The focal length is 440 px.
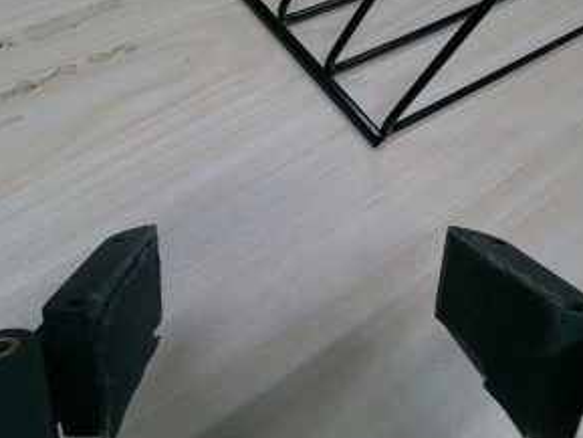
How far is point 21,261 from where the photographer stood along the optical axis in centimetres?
11.9

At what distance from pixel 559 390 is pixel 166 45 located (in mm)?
160

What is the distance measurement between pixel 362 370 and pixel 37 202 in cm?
10.7

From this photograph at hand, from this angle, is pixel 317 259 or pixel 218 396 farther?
pixel 317 259

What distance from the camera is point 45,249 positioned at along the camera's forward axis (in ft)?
0.399

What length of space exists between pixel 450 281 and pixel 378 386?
0.040 metres

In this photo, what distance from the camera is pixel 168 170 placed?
139 mm

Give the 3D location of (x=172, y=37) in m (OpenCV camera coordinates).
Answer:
(-0.046, -0.070, 0.167)

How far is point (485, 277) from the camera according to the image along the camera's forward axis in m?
0.086

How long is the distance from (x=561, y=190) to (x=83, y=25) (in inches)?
7.30

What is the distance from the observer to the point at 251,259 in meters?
0.130

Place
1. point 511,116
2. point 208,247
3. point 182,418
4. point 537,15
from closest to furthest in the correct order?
point 182,418 → point 208,247 → point 511,116 → point 537,15

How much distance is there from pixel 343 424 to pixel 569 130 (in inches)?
5.49

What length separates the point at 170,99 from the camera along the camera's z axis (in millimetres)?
152

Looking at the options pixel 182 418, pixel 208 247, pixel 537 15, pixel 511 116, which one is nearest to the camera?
pixel 182 418

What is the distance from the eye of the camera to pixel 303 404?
11.3cm

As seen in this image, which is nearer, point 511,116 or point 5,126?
point 5,126

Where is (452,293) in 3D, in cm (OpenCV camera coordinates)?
(3.4, 1.6, 9.6)

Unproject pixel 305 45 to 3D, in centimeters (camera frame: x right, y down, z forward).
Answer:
(0.5, -6.8, 17.4)

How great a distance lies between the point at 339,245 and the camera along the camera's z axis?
0.136 meters

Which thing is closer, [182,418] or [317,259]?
[182,418]

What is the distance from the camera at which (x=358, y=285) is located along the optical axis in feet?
0.429

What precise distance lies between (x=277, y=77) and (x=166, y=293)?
3.57 inches
